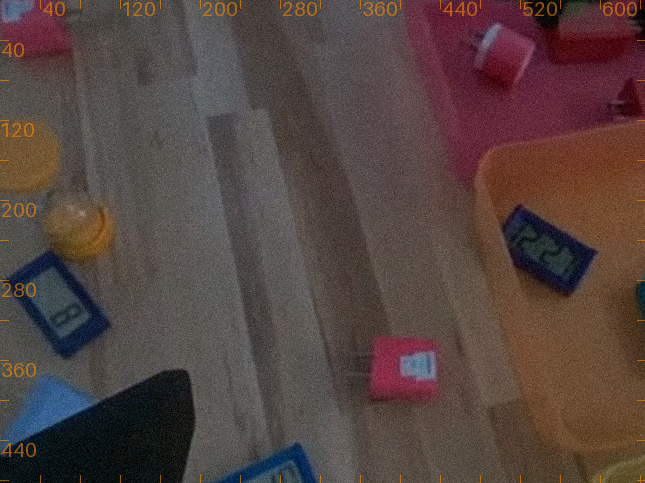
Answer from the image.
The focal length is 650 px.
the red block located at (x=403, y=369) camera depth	37.5 centimeters
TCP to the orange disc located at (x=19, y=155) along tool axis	24.8 centimeters
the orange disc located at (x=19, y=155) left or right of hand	left
